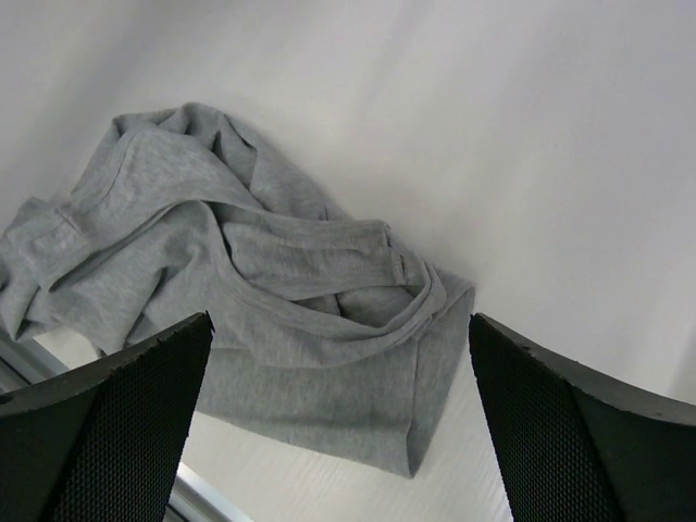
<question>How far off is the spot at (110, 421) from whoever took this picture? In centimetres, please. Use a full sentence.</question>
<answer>The camera's distance to the spot at (110, 421) comes out to 8.6 centimeters.</answer>
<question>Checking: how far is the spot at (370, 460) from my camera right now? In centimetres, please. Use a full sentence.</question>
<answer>Looking through the camera, the spot at (370, 460) is about 25.2 centimeters away.</answer>
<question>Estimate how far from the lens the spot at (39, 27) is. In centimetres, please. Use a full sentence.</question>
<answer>The distance between the lens and the spot at (39, 27) is 40.0 centimeters.</answer>
